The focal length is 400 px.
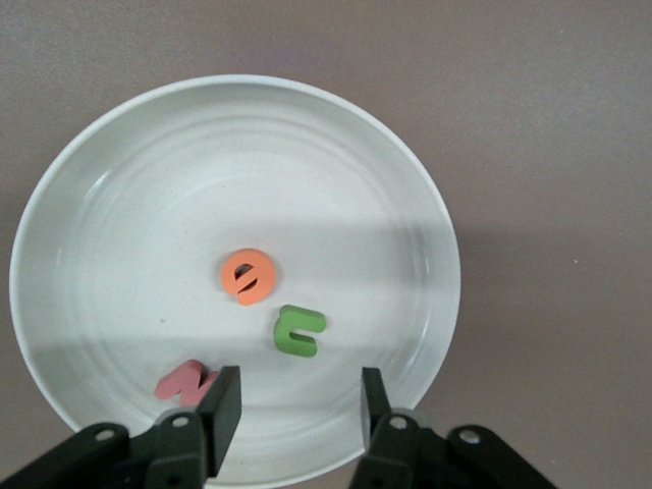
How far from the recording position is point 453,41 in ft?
0.628

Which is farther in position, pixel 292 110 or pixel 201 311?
pixel 201 311

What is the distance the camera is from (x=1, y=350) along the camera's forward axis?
7.58 inches

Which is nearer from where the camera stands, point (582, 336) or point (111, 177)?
point (111, 177)

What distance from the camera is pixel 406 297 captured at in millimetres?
204

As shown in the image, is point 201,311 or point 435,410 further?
point 435,410

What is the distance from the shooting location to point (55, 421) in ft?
0.670

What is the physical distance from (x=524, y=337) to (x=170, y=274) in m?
0.202

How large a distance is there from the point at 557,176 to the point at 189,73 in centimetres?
19.6

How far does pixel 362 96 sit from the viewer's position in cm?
19.1

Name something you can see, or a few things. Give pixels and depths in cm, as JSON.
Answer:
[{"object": "beige plate", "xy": [122, 204], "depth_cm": 17.8}]

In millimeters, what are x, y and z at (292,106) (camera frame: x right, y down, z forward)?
(-15, -60, 170)

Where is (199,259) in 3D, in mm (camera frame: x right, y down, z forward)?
(-63, 6, 192)

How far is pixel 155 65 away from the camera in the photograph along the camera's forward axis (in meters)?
0.175

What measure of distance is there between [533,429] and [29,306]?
28.6 centimetres

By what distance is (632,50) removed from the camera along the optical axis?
0.205 metres

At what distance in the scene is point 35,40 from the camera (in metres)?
0.166

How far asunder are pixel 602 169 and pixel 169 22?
0.234m
